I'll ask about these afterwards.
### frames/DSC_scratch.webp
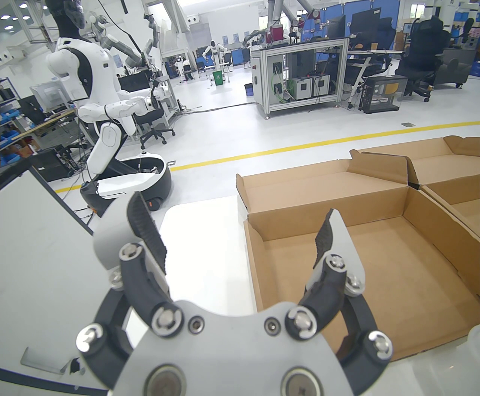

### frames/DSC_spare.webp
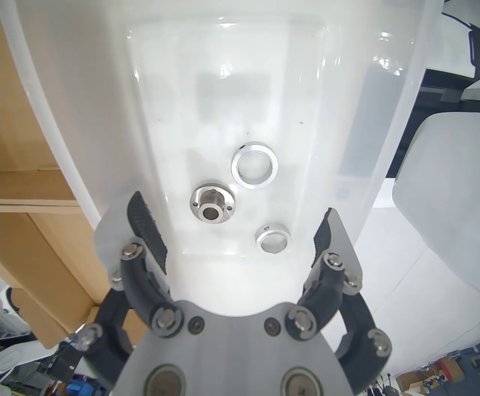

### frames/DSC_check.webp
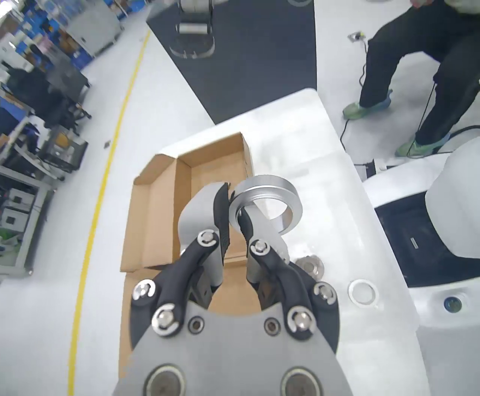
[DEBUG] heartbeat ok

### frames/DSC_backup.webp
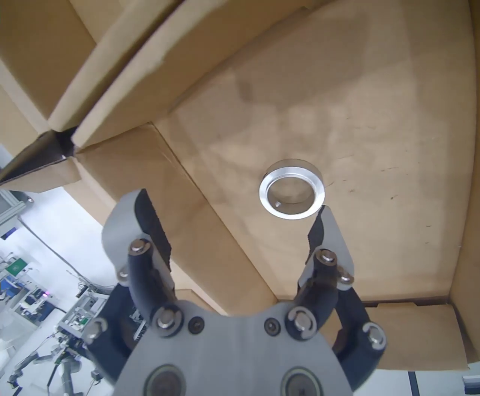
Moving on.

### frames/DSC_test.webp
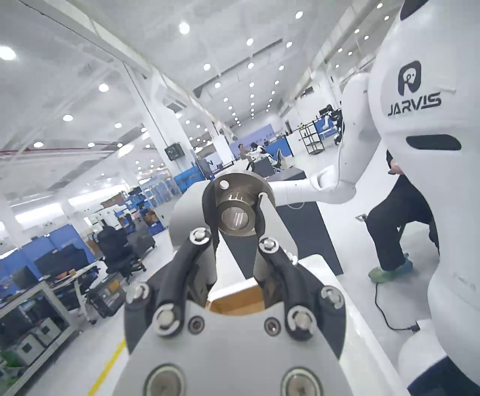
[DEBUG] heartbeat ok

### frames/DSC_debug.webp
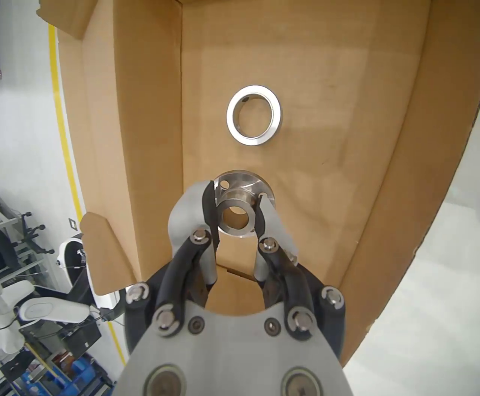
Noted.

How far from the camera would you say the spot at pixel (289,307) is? 0.06 metres
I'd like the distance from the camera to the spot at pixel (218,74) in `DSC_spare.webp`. 0.16 metres
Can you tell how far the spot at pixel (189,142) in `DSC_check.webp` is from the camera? 0.64 metres
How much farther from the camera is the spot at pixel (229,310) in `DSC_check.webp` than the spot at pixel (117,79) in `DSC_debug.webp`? 0.26 metres
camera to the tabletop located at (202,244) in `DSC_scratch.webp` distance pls 0.39 metres
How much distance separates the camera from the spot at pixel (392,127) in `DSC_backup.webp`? 0.10 metres
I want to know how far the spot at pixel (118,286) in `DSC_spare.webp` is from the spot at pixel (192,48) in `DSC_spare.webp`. 0.18 metres
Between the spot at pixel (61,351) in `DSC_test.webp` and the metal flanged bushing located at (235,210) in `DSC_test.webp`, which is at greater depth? the spot at pixel (61,351) in `DSC_test.webp`
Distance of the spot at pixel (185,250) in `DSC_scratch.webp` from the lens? 0.38 metres
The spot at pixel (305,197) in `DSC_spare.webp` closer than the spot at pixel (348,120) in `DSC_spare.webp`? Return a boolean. false
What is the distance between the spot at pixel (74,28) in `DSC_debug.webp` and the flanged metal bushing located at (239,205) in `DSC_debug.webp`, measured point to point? 0.33 metres
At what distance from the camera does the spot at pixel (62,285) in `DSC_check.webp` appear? 1.69 metres
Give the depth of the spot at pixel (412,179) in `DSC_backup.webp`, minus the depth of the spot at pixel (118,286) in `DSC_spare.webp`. 0.04 metres
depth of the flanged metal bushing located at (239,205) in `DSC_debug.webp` 0.12 metres
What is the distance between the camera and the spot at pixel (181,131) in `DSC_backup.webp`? 0.15 metres
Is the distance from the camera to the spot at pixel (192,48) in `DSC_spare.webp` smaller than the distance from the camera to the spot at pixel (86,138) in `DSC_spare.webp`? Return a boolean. false
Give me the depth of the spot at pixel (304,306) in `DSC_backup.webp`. 0.07 metres
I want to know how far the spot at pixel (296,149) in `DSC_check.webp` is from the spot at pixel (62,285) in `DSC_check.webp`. 2.47 metres
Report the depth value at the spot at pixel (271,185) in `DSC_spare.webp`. 0.22 metres
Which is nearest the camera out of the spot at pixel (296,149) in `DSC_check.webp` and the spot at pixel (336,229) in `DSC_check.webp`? the spot at pixel (336,229) in `DSC_check.webp`
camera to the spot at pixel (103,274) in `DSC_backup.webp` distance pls 2.74 metres
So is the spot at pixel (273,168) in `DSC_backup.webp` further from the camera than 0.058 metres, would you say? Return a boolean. true
